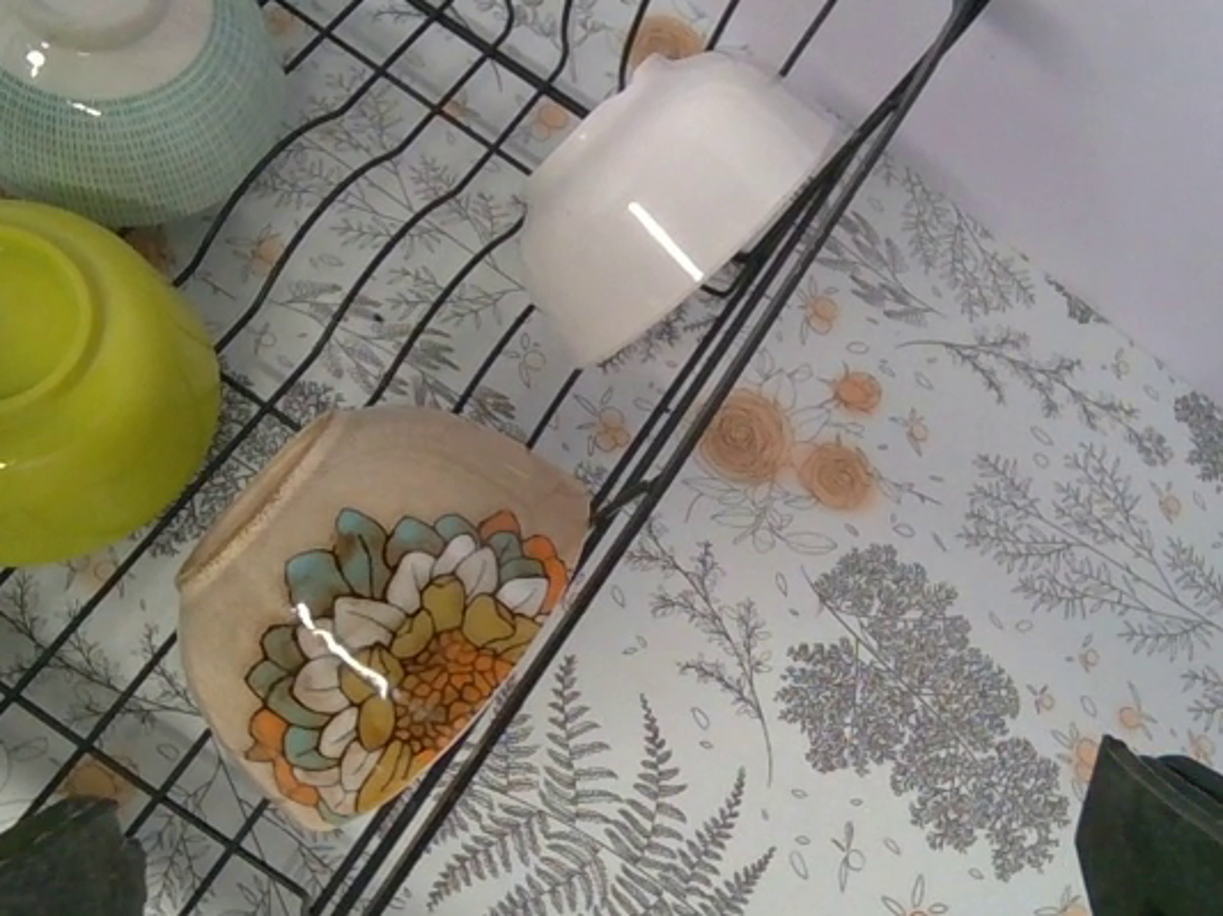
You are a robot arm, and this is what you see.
- please estimate depth for the tan flowered bowl seen at x=379, y=568
- Approximately 212 millimetres.
- The white bowl seen at x=668, y=180 — how long is it?
- Approximately 96 millimetres.
- Using depth, how far is the yellow-green bowl seen at x=14, y=373 from the tan flowered bowl seen at x=379, y=568?
- Approximately 133 millimetres.
